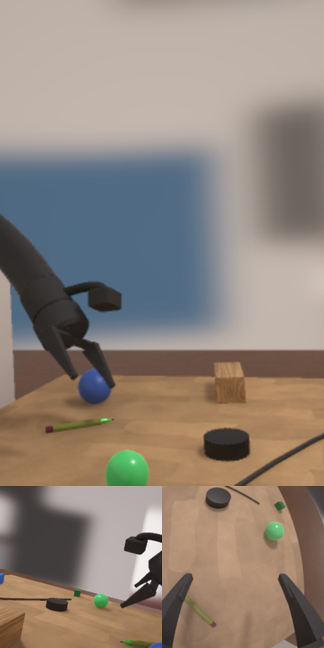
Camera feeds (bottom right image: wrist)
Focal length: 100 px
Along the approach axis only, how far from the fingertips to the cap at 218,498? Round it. Roughly 14 centimetres.
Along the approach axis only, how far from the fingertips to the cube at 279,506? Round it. Roughly 22 centimetres.
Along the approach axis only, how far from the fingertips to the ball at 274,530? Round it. Roughly 12 centimetres.
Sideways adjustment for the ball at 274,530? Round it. For the ball at 274,530: 8 centimetres right.
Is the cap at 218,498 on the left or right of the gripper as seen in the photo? Pretty sure it's left.
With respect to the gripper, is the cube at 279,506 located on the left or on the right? Right!
